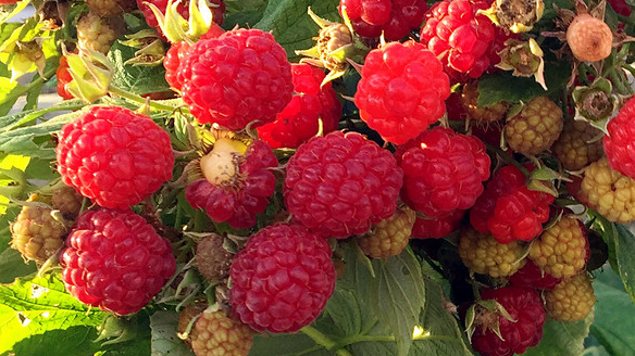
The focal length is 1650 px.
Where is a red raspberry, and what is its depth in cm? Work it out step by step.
Pixel: (341, 185)
Edges: (284, 192), (401, 176)
Apparent size = √((401 - 284)² + (192 - 176)²) = 118 px
Actual size ≈ 1.8 cm
Distance = focal length · actual size / apparent size = 1650 · 1.8 / 118 = 25.2 cm
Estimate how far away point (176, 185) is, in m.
0.257
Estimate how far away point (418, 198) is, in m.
0.260
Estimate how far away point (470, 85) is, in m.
0.264
